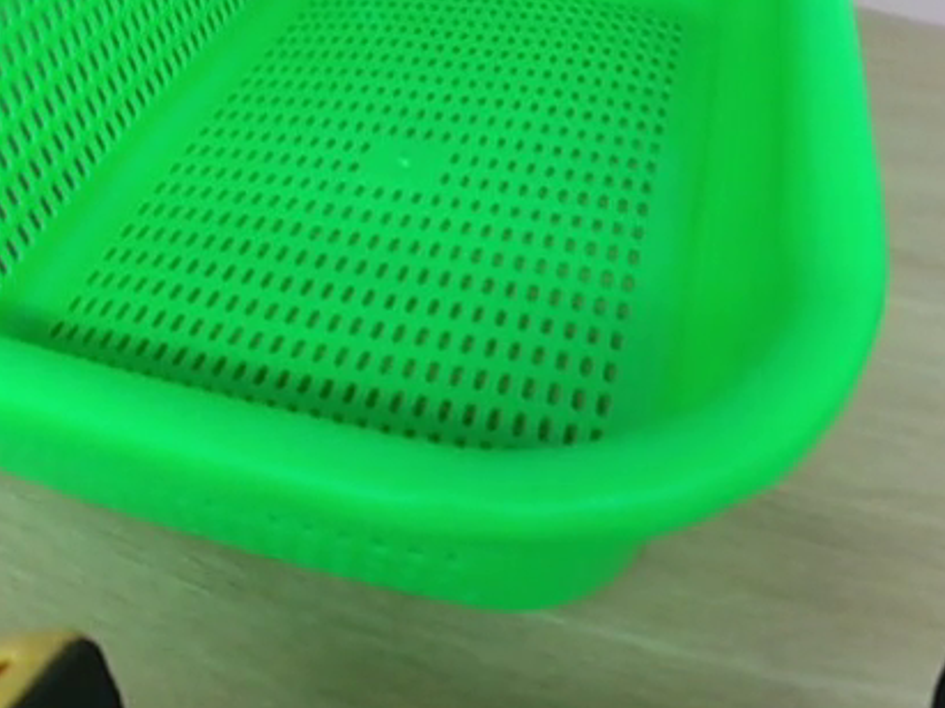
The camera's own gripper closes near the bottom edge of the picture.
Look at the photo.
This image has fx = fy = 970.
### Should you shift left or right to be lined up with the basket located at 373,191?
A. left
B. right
A

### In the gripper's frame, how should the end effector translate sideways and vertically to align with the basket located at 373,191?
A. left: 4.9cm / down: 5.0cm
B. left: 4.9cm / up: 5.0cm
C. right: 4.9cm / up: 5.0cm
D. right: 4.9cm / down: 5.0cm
A

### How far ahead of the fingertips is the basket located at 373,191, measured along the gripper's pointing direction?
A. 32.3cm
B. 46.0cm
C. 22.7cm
C

